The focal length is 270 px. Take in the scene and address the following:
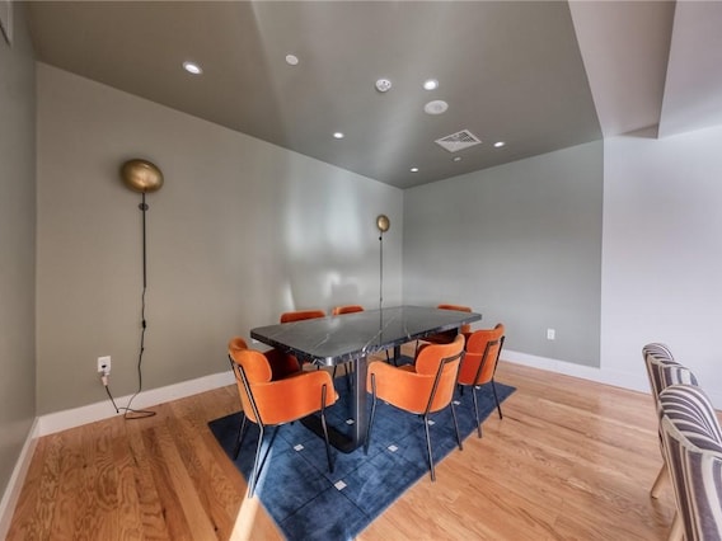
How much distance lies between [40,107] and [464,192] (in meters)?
4.34

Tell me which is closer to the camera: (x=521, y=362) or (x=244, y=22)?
(x=244, y=22)

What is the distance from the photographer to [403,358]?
12.0ft

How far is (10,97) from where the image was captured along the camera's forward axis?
162 centimetres

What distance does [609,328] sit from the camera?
2.81 metres

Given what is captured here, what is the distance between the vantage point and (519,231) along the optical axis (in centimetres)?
349

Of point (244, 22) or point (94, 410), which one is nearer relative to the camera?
point (244, 22)

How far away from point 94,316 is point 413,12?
3105mm

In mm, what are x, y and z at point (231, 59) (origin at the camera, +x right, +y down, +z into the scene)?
(-859, -1441, 1933)

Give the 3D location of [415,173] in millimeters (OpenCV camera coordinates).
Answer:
(857, -1474, 4111)

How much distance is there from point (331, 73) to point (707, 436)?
2.59 m

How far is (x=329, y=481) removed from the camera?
1594mm

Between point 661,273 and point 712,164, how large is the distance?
1.03m

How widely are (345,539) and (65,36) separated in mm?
3308

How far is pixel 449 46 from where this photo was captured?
169 centimetres

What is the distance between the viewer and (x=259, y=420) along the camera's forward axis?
1.60 m

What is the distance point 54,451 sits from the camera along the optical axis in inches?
76.9

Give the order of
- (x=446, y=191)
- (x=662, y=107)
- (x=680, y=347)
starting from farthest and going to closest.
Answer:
(x=446, y=191)
(x=680, y=347)
(x=662, y=107)

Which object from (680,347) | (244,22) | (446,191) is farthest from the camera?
(446,191)

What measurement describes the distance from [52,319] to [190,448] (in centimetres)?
143

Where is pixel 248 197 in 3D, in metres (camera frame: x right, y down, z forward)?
(-1.21, -0.80, 3.11)

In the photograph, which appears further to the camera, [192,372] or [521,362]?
[521,362]

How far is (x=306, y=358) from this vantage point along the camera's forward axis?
1.53m
